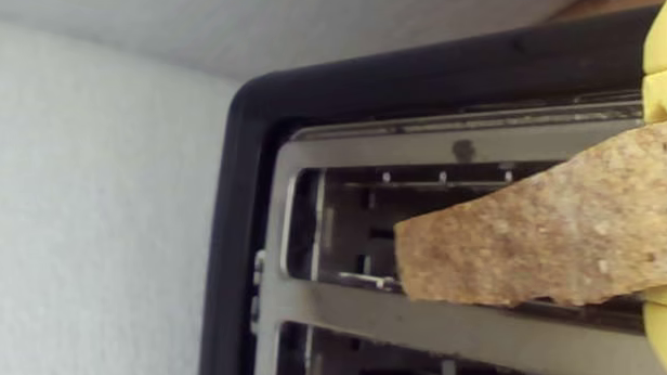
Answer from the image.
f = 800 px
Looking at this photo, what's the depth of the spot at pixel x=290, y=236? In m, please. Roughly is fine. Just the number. 0.38
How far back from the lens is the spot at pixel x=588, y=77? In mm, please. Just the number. 291
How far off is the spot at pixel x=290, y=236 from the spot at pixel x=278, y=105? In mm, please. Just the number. 68
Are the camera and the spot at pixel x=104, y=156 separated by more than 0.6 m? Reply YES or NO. NO
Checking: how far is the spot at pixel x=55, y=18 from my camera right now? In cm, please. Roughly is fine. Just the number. 50
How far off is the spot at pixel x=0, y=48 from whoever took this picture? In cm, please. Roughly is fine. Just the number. 48
